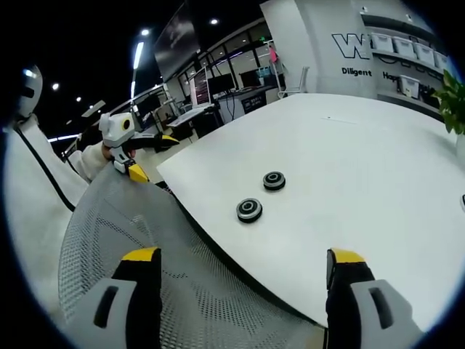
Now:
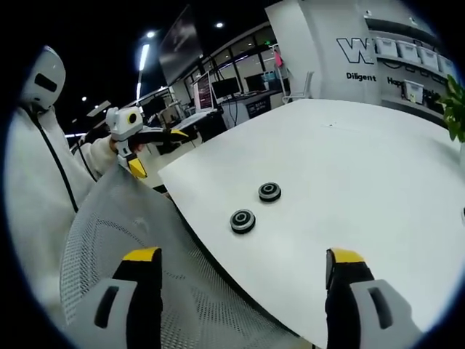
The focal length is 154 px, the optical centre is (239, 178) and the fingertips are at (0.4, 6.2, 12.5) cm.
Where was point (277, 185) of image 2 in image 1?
[282, 174]
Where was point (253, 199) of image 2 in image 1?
[258, 188]
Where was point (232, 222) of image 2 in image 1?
[238, 211]
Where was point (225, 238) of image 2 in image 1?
[232, 228]
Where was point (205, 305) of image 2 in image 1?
[209, 302]
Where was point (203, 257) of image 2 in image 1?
[207, 250]
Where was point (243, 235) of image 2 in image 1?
[250, 225]
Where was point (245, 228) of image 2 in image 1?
[252, 217]
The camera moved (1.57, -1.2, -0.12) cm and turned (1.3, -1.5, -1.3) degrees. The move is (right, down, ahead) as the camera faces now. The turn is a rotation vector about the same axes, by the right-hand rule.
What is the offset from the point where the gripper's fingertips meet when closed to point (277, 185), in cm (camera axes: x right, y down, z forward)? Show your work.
In image 1: (282, 174)
Lens distortion: small
With the camera's turn undone = (282, 174) rotated by (-1.3, 1.5, 1.3) degrees = (286, 179)
Shift in x = 286 − 277 = 9 px, too small to triangulate
Depth ≈ 29.4 cm
Right of the camera ≈ 7.5 cm
Down from the camera ≈ 1.3 cm
From the fingertips = (right, down, depth) − fingertips = (7.5, 1.3, 29.4) − (0.4, 6.2, 12.5) = (7.1, -4.9, 16.9) cm
Between the fingers? no
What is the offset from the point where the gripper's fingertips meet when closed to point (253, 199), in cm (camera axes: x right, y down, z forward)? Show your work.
In image 1: (258, 188)
Lens distortion: small
With the camera's turn undone = (258, 188) rotated by (-1.3, 1.5, 1.3) degrees = (262, 192)
Shift in x = 262 − 253 = 9 px, too small to triangulate
Depth ≈ 30.9 cm
Right of the camera = (x − centre x) × depth / focal length = (253 − 239) × 30.9 / 154 = 2.8 cm
Down from the camera = (y − centre y) × depth / focal length = (199 − 178) × 30.9 / 154 = 4.2 cm
From the fingertips = (right, down, depth) − fingertips = (2.8, 4.2, 30.9) − (0.4, 6.2, 12.5) = (2.4, -2.0, 18.4) cm
Between the fingers? no
